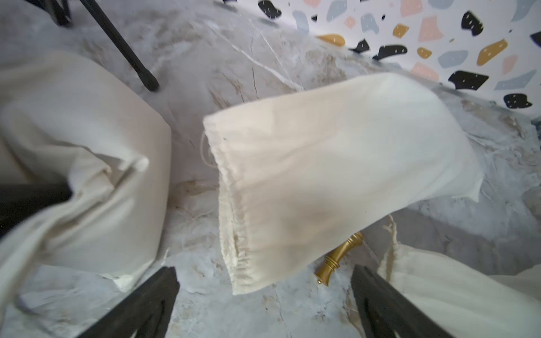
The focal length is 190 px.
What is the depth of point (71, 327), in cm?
18.0
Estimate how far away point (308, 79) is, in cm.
31.9
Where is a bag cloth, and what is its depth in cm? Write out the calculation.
Pixel: (327, 156)
Endpoints: (219, 208), (453, 117)
Span in pixels = √((453 − 219)² + (208 − 117)²) = 251 px
True span ≈ 25.2 cm
Depth = focal length × true span ÷ span in pixels = 190 × 25.2 ÷ 251 = 19.1 cm
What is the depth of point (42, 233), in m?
0.099
